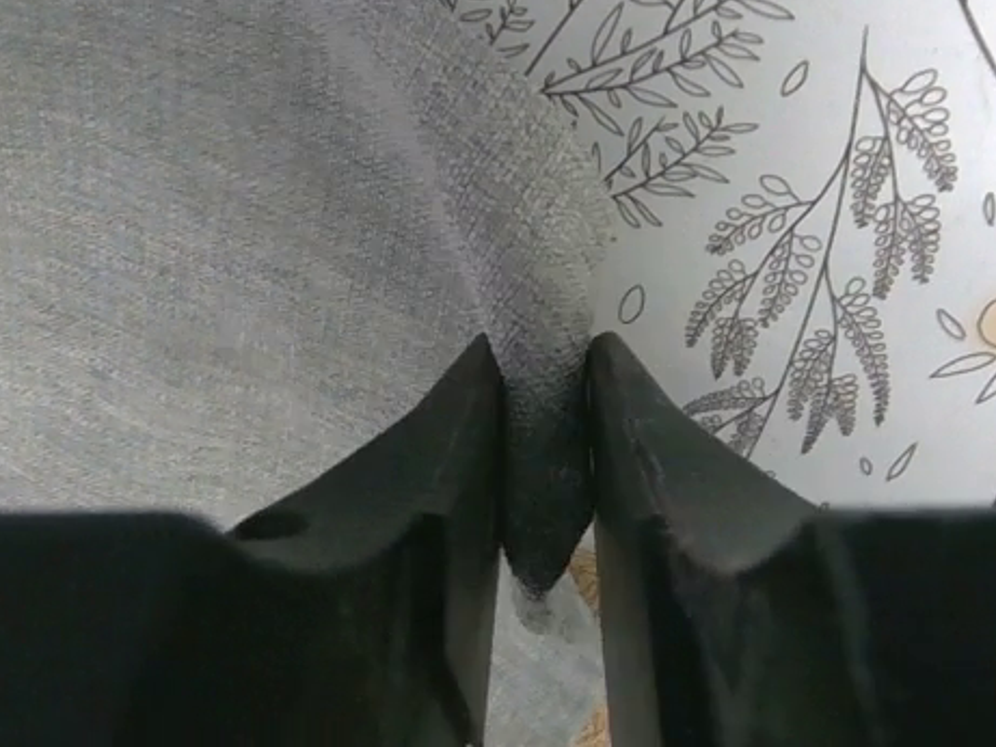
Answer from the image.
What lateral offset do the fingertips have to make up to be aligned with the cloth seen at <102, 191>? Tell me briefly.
Should be 8 cm to the left.

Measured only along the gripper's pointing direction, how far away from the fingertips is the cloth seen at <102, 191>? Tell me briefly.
About 3 cm.

